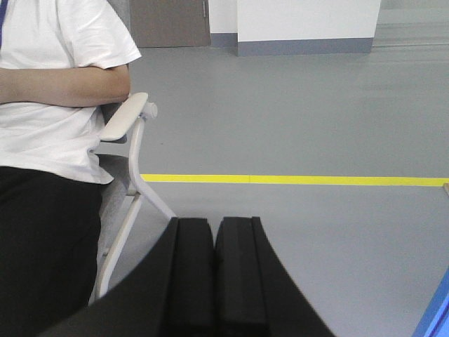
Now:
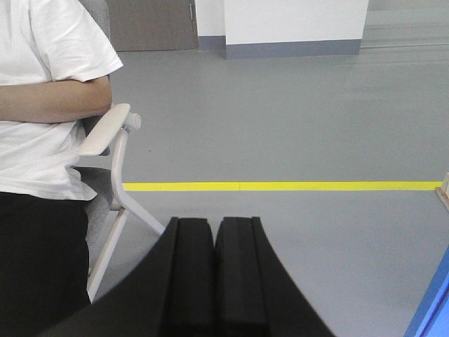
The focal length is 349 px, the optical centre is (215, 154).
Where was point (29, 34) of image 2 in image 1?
[55, 22]
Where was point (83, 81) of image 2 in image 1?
[104, 68]
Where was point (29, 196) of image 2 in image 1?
[51, 175]
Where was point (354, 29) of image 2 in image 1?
[367, 28]
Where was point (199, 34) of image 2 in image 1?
[211, 31]
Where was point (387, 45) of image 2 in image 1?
[399, 45]
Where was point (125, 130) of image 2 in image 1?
[142, 119]
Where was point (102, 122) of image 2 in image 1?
[121, 109]
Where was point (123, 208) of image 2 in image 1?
[139, 193]
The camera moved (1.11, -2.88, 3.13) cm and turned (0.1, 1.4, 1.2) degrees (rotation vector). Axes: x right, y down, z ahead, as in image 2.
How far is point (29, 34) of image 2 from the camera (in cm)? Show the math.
Same point in image 1: (55, 22)
Lens distortion: small
Corrected for the turn = (55, 22) rotated by (-0.1, -1.4, -1.2) degrees = (42, 25)
Disparity in x = 42 - 29 = 13 px
Pixels from centre = 42 - 215 = -173 px
Depth = (focal length · move right - pixels from centre · move ahead) / disparity = (349 · 1.11 - (-173) · 3.13) / 13 = (387.39 - (-541.49)) / 13 = 928.88 / 13 = 71.5 cm
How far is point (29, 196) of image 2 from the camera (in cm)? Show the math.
Same point in image 1: (51, 175)
Lens distortion: small
Corrected for the turn = (51, 175) rotated by (-0.1, -1.4, -1.2) degrees = (41, 179)
Disparity in y = 179 - 196 = -17 px
Pixels from centre = 179 - 154 = 25 px
Depth = (focal length · move down - pixels from centre · move ahead) / disparity = (349 · (-2.88) - 25 · 3.13) / (-17) = (-1005.12 - 78.25) / (-17) = -1083.37 / (-17) = 63.7 cm
